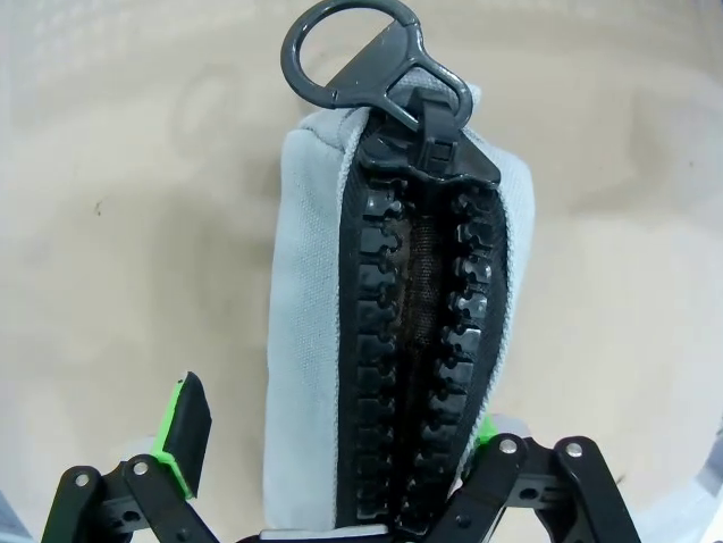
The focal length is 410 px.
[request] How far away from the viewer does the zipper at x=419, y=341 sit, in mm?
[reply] around 101 mm
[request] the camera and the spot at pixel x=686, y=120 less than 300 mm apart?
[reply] yes
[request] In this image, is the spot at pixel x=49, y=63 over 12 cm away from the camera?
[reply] yes
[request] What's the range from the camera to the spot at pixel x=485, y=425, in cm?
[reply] around 10.6 cm
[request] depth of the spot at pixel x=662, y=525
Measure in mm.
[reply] around 194 mm
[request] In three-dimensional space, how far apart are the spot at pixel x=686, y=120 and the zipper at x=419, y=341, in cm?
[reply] around 18.8 cm
